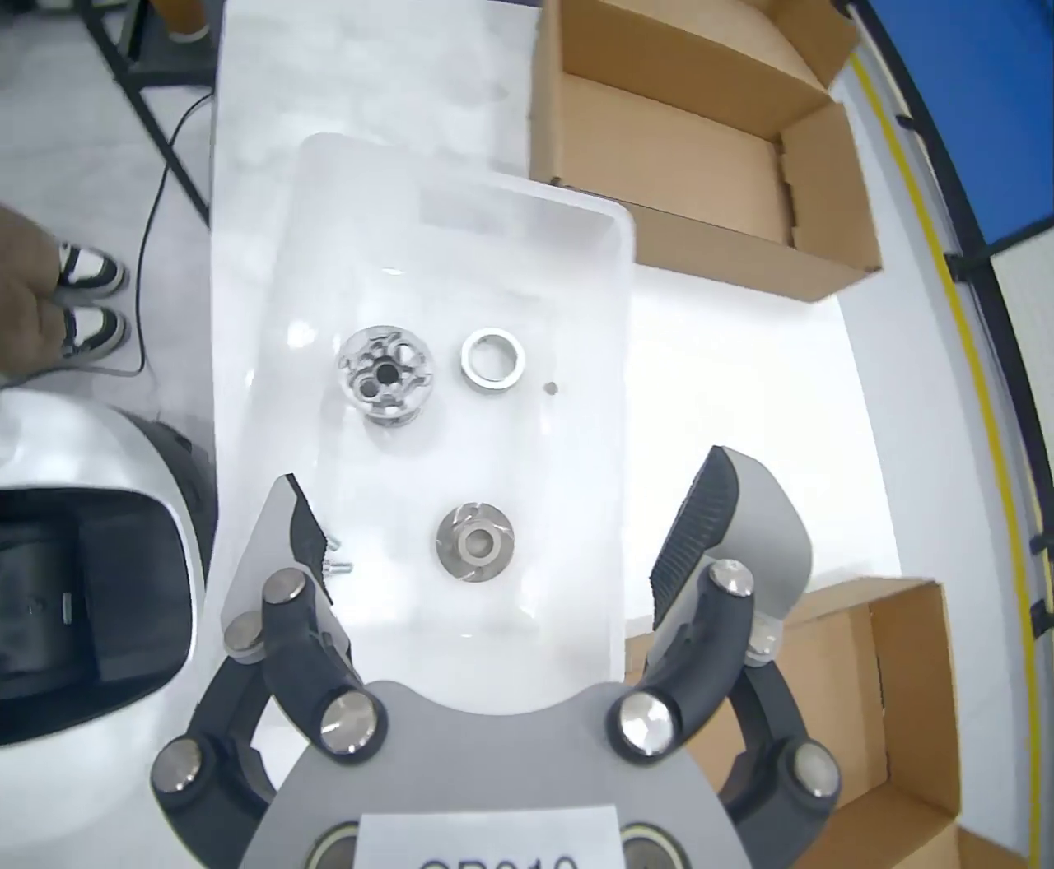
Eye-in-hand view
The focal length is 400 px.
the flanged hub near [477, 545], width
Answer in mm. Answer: approximately 54 mm
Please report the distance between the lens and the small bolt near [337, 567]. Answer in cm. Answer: approximately 25.5 cm
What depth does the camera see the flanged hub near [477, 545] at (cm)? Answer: approximately 27.9 cm
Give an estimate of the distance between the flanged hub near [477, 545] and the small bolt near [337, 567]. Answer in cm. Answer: approximately 9.1 cm
